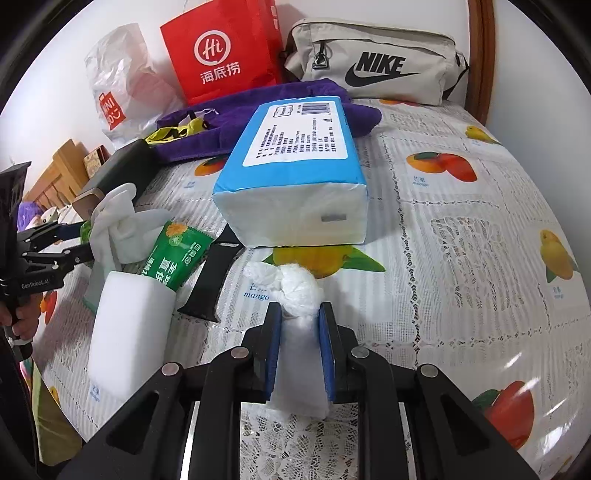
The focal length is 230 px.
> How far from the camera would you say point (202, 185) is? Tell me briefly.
The estimated depth of point (202, 185) from the camera is 23 cm.
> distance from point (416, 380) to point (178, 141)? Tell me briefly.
The distance from point (416, 380) to point (178, 141) is 34 cm.
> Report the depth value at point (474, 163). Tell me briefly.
Along the camera's viewing axis, point (474, 163) is 20 cm out.
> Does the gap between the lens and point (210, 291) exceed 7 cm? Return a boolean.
true
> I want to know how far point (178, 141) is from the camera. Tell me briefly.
Relative to the camera, point (178, 141) sits at a depth of 25 cm.
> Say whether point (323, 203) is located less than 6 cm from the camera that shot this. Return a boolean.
false
